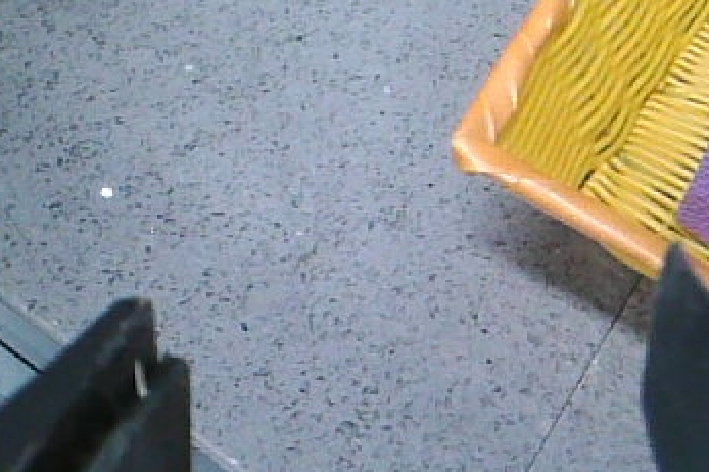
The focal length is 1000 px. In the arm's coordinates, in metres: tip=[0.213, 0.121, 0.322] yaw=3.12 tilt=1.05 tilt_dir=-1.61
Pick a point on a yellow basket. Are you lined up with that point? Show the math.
Yellow basket: at (560, 135)
Where the gripper would land if lowered vertically: below the picture
Gap right in the picture ≈ 0.058 m
Gap up in the picture ≈ 0.157 m
Picture right, in the arm's axes = (cos(yaw), sin(yaw)) = (cos(3.12), sin(3.12)) = (-1.000, 0.022)
Picture up, in the arm's axes = (-sin(yaw), cos(yaw)) = (-0.022, -1.000)
Move = gap right × picture right + gap up × picture up = 0.058 × (-1.000, 0.022) + 0.157 × (-0.022, -1.000) = (-0.061, -0.156) m
New position = tip + move = (0.213, 0.121) + (-0.061, -0.156) = (0.152, -0.035) m
Length of the move = √((-0.061)² + (-0.156)²) = 0.168 m
Lined up (within 0.02 m)? 0.168 ≥ 0.02, so no
